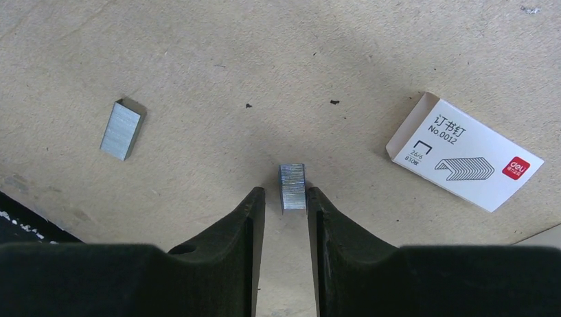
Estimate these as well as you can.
Camera distance of the surface at 53,58?

about 13.4 cm

Please report the distance between the lens and the surface at 49,135.

about 15.0 cm

Looking at this photo, what's the depth of the surface at 254,263?

about 10.4 cm

At what distance from the camera does the surface at 358,109 appear?

about 13.1 cm

